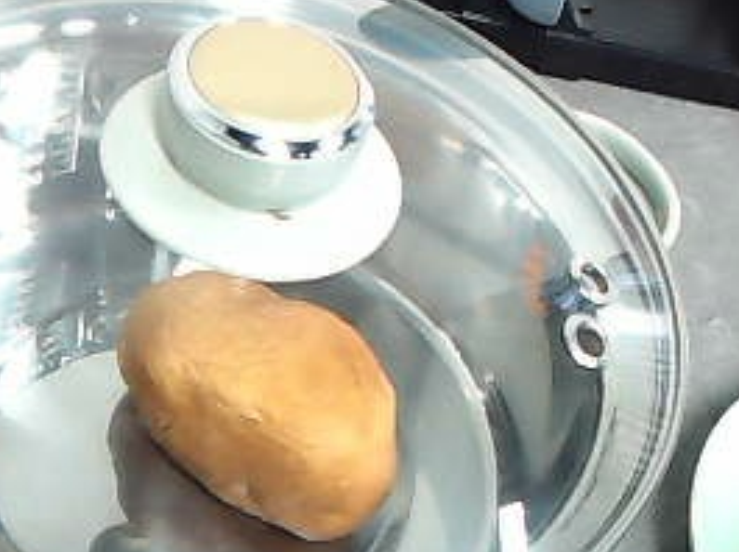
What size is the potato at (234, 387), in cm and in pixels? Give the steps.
Actual size ≈ 8.4 cm
Edges: (123, 337), (395, 460)
Apparent size = sqrt((395 - 123)^2 + (460 - 337)^2) = 299 px
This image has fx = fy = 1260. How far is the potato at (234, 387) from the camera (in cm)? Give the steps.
Depth = focal length * actual size / apparent size = 1260 * 8.4 / 299 = 35.4 cm
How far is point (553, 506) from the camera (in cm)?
32.7
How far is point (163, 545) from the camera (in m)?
0.379
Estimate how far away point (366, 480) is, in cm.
35.6
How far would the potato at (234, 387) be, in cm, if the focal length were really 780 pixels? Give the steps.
Depth = focal length * actual size / apparent size = 780 * 8.4 / 299 = 21.9 cm
